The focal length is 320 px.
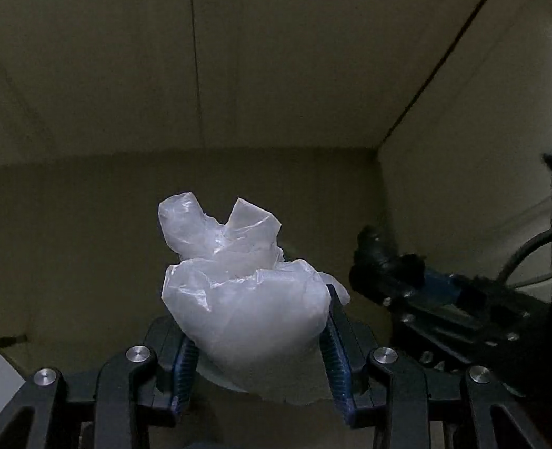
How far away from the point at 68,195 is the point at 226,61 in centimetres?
57.6

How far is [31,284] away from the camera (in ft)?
2.342

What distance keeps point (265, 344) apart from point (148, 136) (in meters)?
0.720

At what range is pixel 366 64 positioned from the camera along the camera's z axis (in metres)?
0.550

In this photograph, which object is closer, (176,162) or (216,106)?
(216,106)

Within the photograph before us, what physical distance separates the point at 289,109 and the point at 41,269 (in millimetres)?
740

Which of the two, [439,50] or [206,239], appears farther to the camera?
[439,50]

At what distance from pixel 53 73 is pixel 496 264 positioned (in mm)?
856

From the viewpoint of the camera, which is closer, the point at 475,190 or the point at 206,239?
the point at 206,239

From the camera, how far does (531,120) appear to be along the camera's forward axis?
0.386m

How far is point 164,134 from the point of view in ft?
2.352

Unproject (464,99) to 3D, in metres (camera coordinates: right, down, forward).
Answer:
(0.355, -0.224, 0.527)

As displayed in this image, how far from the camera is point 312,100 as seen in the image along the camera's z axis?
25.62 inches

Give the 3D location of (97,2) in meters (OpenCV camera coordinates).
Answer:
(-0.243, -0.305, 0.343)

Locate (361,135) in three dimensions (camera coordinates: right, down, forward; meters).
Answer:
(0.217, -0.221, 0.811)

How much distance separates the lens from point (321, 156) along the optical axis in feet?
2.957

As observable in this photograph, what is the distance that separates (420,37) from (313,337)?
57.1 cm

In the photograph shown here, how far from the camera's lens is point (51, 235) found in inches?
29.58

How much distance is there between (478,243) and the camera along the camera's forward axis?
565mm

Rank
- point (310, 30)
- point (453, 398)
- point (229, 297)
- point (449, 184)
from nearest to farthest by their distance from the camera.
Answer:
point (453, 398) < point (229, 297) < point (310, 30) < point (449, 184)

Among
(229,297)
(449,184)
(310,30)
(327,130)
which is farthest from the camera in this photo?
(327,130)

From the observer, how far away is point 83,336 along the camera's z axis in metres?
0.703

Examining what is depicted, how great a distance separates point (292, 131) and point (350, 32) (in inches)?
12.64
